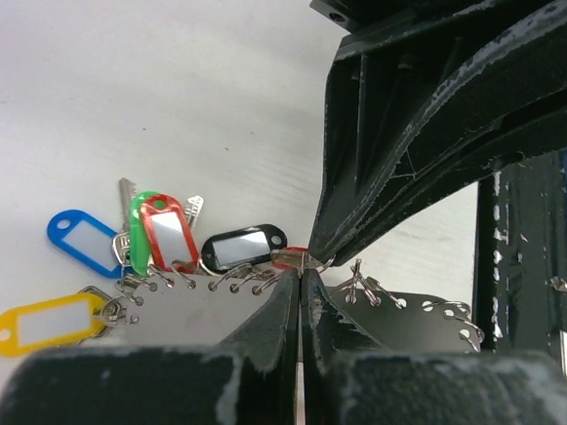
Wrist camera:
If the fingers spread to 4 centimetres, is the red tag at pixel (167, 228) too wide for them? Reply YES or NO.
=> NO
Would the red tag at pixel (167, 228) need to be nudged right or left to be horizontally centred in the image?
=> Right
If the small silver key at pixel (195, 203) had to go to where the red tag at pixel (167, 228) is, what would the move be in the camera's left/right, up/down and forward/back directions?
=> Left by 1.1 centimetres / down by 1.4 centimetres / back by 1.6 centimetres
